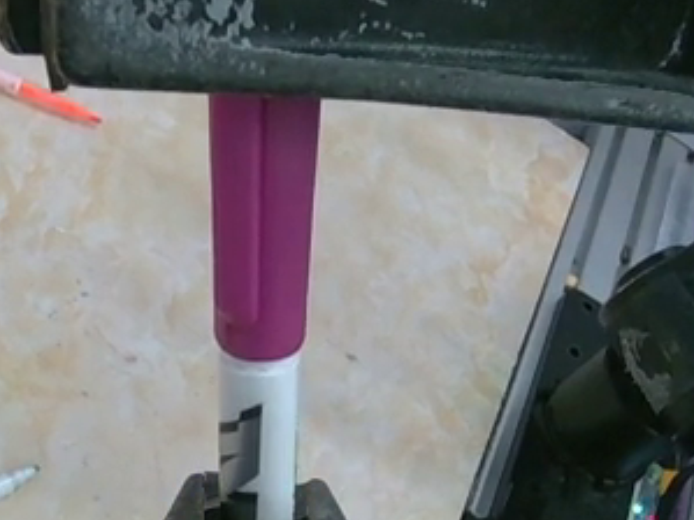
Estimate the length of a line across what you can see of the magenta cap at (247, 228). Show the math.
Physical size ≈ 1.0 cm
Edges: (214, 228), (309, 228)
Size in pixels = 309 - 214 = 95 px
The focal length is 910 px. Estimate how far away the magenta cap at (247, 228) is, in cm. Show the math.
Distance = focal length · physical size / size in pixels = 910 · 1.0 / 95 = 9.6 cm
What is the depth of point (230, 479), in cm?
11.5
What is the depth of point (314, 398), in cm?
45.5
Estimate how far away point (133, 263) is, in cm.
45.6
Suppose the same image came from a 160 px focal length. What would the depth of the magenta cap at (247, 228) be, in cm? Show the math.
Distance = focal length · physical size / size in pixels = 160 · 1.0 / 95 = 1.7 cm
